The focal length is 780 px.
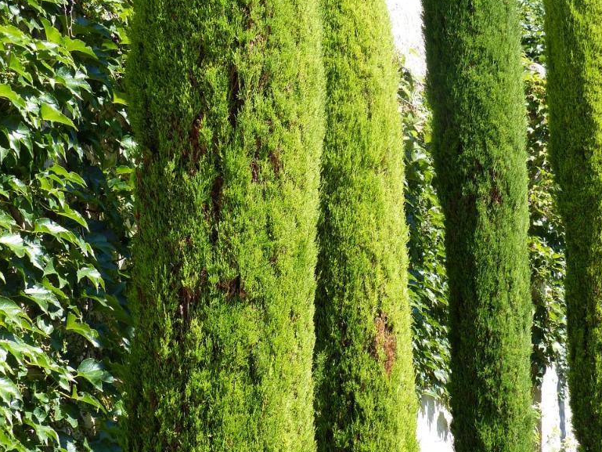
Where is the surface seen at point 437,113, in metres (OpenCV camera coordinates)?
(0.90, -0.74, 5.18)

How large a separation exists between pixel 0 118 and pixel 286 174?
1189mm

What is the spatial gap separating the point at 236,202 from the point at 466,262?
265 centimetres

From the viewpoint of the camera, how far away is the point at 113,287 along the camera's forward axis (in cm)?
342

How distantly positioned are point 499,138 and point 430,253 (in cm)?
170

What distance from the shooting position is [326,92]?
12.5 ft

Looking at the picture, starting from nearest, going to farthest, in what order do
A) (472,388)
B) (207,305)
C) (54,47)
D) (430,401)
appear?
(207,305), (54,47), (472,388), (430,401)

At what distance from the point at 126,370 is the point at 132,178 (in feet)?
2.32

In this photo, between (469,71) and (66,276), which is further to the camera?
(469,71)

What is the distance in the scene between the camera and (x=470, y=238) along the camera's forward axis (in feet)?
16.3

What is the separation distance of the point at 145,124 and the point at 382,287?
1.52 metres

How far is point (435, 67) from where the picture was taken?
5.20 metres

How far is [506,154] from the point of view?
5.12 m

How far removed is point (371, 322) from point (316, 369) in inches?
13.5

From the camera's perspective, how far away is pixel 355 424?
3610 millimetres

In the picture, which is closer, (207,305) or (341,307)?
(207,305)

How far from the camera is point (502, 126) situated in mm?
5136

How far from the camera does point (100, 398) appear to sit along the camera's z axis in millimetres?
3398

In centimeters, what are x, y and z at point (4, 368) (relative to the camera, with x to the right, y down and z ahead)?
(-108, 52, 280)

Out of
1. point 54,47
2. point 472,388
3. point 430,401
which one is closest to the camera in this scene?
point 54,47

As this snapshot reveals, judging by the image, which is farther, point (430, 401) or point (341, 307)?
point (430, 401)

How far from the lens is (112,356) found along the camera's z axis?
134 inches

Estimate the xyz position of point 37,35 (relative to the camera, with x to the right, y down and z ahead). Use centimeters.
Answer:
(-116, -84, 341)
